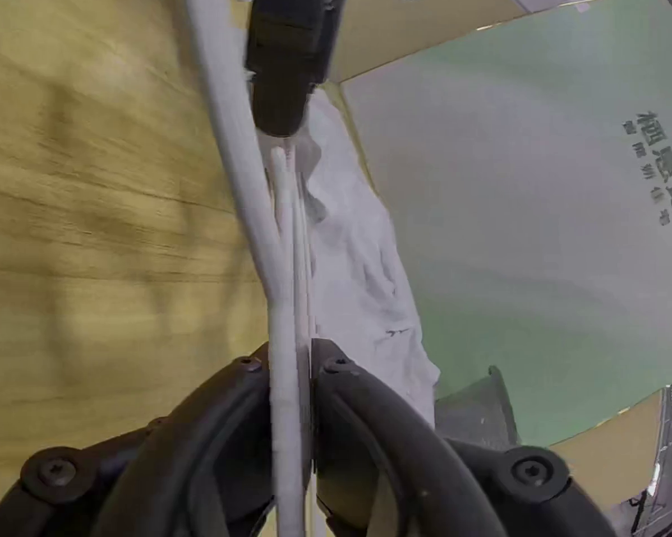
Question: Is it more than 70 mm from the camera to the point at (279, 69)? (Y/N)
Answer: Y

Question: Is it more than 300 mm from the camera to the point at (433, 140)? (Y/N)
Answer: Y

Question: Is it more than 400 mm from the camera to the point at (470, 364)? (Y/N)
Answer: Y

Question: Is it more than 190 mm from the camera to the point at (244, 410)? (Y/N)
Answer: N

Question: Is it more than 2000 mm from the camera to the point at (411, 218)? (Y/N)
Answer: N

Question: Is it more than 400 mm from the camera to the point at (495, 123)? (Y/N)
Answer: Y

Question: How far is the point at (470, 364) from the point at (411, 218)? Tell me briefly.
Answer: My estimate is 386 mm.

